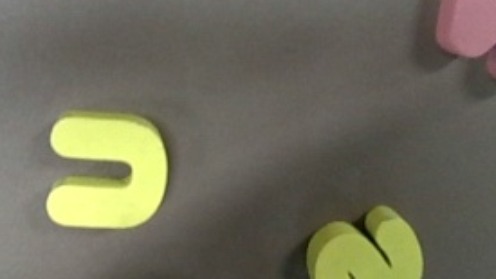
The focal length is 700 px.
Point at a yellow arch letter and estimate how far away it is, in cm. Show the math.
Position in the image: (82, 200)
Opposite edges: (105, 227), (111, 114)
Size in the image = sqrt((111 - 105)^2 + (227 - 114)^2) = 113 px
Actual size: about 2.4 cm
Distance = focal length * actual size / size in the image = 700 * 2.4 / 113 = 14.9 cm
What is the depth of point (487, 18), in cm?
15.0
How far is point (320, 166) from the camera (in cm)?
15.8
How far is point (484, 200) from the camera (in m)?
0.163
